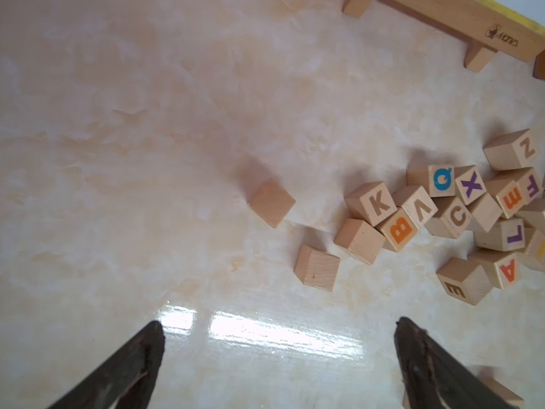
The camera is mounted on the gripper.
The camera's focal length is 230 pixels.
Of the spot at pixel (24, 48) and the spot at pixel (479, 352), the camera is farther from the spot at pixel (479, 352).
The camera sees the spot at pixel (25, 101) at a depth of 18.8 cm.
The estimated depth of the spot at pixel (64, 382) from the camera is 19.5 cm.
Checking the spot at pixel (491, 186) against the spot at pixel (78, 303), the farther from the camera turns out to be the spot at pixel (491, 186).
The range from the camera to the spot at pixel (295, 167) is 22.7 cm.
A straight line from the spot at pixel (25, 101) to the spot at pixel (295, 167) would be 23.2 cm long.
